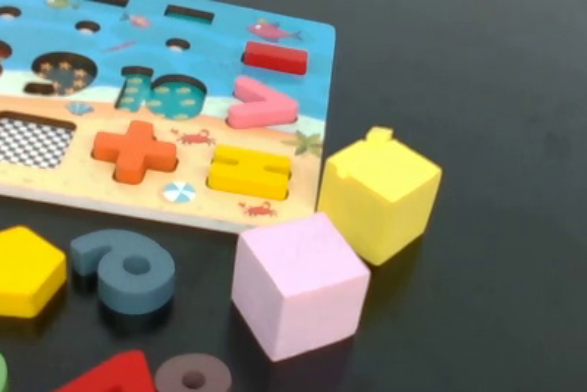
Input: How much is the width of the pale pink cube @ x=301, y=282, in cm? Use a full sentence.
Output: The real width of the pale pink cube @ x=301, y=282 is roughly 4.5cm.
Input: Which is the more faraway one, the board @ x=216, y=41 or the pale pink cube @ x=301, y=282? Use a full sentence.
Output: Between the board @ x=216, y=41 and the pale pink cube @ x=301, y=282, the object deeper in the scene is the board.
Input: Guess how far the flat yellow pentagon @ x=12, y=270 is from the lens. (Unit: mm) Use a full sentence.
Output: Relative to the camera, the flat yellow pentagon @ x=12, y=270 sits at a depth of 271mm.
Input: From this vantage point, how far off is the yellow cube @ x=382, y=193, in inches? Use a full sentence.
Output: The camera sees the yellow cube @ x=382, y=193 at a depth of 12.1in.
